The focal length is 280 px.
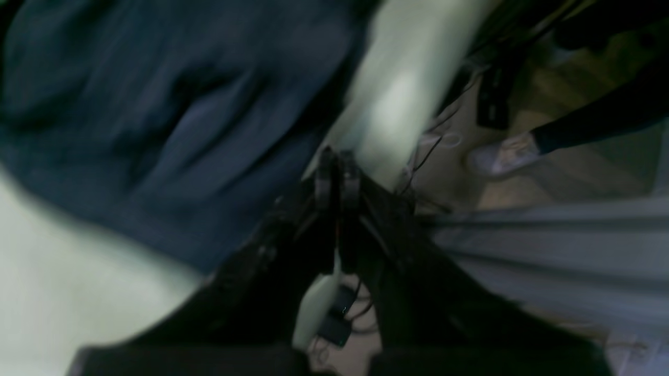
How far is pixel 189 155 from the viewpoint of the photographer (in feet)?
0.470

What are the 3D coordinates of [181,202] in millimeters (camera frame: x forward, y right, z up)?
(142, -80, -6)

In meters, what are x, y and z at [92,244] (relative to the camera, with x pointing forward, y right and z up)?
(0.137, -0.121, -0.026)

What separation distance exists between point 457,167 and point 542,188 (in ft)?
1.045

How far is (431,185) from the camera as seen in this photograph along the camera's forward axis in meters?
0.917

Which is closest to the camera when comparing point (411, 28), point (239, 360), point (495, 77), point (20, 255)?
point (239, 360)

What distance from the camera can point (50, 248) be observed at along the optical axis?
0.442 ft

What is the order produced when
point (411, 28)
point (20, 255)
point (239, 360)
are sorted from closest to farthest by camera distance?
point (239, 360)
point (20, 255)
point (411, 28)

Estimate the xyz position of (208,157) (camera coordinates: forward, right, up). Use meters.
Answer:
(0.144, -0.067, 0.017)

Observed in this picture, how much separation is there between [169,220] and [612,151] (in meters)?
1.408

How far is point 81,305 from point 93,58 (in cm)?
12.4

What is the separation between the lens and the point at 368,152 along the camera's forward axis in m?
0.176

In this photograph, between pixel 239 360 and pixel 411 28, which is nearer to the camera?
pixel 239 360

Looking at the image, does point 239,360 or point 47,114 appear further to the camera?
point 47,114

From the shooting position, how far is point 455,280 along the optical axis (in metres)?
0.060

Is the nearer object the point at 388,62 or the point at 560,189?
the point at 388,62

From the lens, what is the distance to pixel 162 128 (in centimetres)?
14.6

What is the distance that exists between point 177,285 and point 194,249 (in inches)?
0.75

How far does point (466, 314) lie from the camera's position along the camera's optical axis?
0.170 feet

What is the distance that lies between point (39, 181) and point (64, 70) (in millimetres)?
57

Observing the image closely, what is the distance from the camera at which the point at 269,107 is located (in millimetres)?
148

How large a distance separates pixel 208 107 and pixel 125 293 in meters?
0.101

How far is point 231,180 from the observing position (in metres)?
0.145
